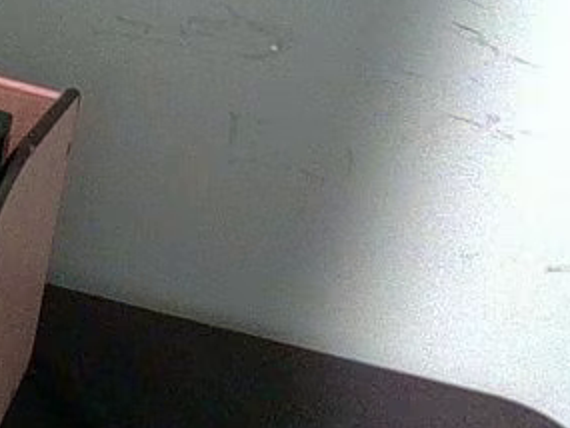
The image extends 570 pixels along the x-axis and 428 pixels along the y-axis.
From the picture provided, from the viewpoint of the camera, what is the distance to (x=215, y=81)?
1.295 feet

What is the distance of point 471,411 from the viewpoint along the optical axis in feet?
1.44

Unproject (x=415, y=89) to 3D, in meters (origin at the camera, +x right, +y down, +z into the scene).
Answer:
(0.062, -0.061, 0.403)

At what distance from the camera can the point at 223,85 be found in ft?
1.30

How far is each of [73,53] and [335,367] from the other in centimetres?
21.7

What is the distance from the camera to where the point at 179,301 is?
44.8 cm

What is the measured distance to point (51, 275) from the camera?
0.44 metres

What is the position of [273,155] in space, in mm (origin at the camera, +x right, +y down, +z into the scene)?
(-7, -30, 413)

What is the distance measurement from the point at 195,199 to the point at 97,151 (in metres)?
0.06

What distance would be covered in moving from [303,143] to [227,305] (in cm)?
10.5

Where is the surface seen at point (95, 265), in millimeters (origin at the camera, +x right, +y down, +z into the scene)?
(-107, 29, 436)

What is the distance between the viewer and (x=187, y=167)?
41.3cm

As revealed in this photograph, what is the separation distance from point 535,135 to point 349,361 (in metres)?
0.15

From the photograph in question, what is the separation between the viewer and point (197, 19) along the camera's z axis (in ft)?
1.25

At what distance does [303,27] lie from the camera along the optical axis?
1.266ft

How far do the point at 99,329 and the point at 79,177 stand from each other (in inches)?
3.24

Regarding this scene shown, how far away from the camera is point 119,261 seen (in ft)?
1.43

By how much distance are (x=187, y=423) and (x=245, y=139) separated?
14.6cm
